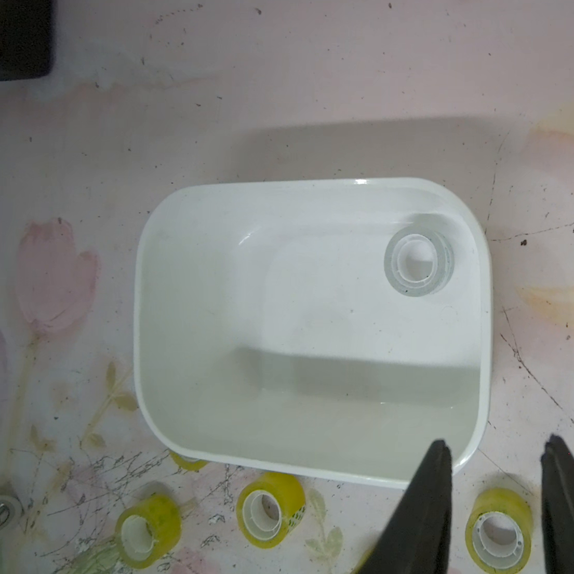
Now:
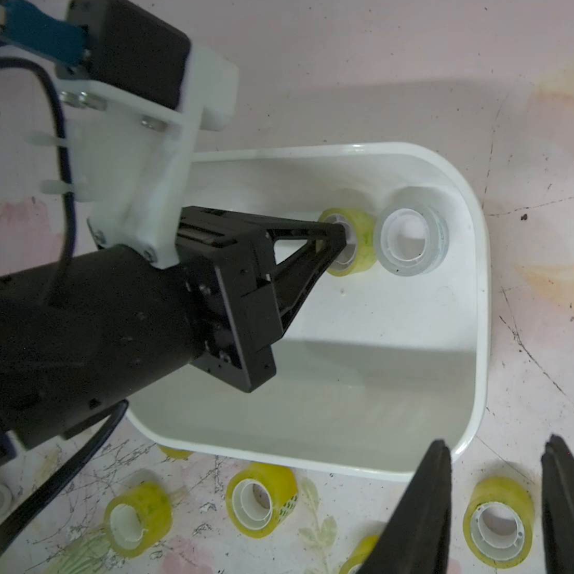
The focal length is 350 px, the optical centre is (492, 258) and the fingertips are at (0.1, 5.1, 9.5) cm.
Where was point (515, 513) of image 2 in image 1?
[515, 523]
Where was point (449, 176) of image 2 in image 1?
[453, 204]
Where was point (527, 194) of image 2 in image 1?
[526, 221]
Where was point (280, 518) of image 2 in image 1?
[289, 529]
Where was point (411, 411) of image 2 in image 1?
[417, 423]
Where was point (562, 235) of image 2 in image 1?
[559, 259]
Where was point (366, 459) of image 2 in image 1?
[373, 469]
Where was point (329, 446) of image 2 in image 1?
[338, 456]
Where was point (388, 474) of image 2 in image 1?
[394, 481]
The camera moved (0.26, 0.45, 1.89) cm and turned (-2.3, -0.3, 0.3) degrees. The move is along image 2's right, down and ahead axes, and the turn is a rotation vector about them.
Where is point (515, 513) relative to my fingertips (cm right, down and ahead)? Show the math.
Same point in image 1: (515, 523)
Lens distortion: small, but non-square pixels can throw off triangulation
Depth ≈ 22.1 cm
Right of the camera ≈ 1.5 cm
Down from the camera ≈ 15.1 cm
From the fingertips = (right, down, depth) − fingertips = (1.5, 15.1, 22.1) − (0.1, 5.1, 9.5) = (1.4, 10.0, 12.6) cm
Would the fingertips close on that exact spot? no
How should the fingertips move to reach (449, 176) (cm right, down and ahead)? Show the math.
Same point in image 1: (453, 204)
Lens distortion: small, but non-square pixels can throw off triangulation
Depth ≈ 17.3 cm
Right of the camera ≈ -2.1 cm
Down from the camera ≈ -3.8 cm
From the fingertips = (right, down, depth) − fingertips = (-2.1, -3.8, 17.3) − (0.1, 5.1, 9.5) = (-2.2, -8.9, 7.8) cm
Would the fingertips close on that exact spot? no
